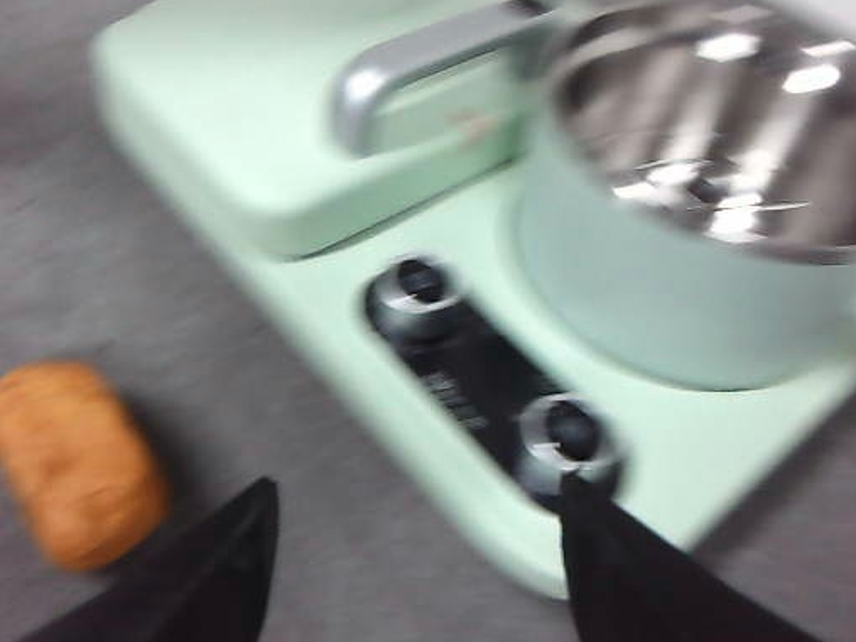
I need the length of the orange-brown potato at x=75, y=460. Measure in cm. 8.6 centimetres
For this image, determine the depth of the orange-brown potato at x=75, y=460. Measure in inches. 11.0 inches
